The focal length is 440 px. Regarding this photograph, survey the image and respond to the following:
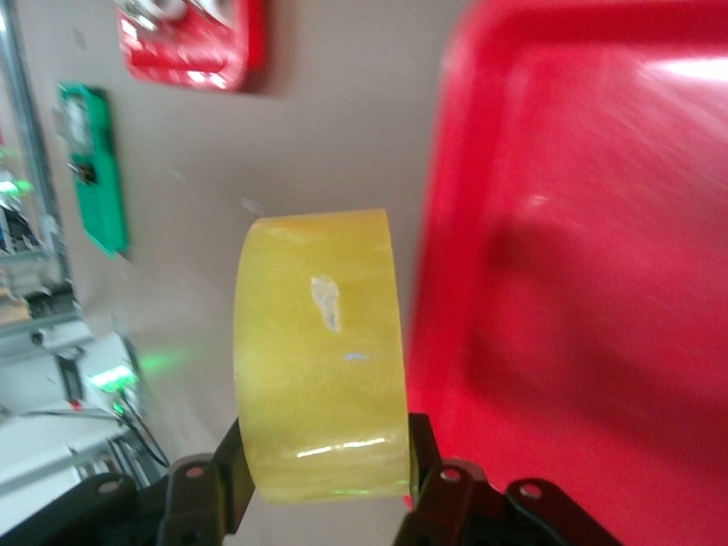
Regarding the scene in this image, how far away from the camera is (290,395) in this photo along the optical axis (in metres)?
0.120

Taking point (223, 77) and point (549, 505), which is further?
point (223, 77)

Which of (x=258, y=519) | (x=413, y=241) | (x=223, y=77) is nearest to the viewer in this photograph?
(x=413, y=241)

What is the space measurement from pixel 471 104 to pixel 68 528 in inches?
8.72

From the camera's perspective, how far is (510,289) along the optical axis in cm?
25.3

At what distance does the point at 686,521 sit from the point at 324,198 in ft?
1.004

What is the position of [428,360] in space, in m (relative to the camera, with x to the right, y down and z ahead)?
(0.039, 0.055, 0.283)

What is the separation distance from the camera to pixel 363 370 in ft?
0.394

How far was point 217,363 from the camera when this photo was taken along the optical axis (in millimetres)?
645

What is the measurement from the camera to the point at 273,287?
13.1 cm

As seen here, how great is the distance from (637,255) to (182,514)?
20.4 centimetres

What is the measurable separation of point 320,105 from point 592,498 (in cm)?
32.2

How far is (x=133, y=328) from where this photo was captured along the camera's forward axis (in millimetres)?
1014

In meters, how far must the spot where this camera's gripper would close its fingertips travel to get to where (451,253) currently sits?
0.130

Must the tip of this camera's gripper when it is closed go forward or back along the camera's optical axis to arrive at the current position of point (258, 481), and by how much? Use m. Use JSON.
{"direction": "back", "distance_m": 0.038}

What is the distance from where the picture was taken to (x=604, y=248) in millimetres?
210

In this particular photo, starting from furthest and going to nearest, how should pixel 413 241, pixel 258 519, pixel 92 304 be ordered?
pixel 92 304, pixel 258 519, pixel 413 241

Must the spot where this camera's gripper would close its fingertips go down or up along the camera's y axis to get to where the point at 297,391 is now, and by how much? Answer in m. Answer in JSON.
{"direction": "up", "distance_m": 0.028}

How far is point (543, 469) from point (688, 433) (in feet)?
0.286

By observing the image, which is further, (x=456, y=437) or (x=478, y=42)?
(x=456, y=437)

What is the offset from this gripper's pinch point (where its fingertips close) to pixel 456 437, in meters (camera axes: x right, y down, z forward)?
(0.074, 0.055, 0.146)

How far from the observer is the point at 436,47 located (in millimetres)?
258

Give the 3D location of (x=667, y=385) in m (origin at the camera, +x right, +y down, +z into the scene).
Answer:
(0.139, 0.051, 0.202)

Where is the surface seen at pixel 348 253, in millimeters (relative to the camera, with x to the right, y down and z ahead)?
(-6, -7, 135)

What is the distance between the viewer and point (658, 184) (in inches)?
7.38

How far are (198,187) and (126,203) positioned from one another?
0.363m
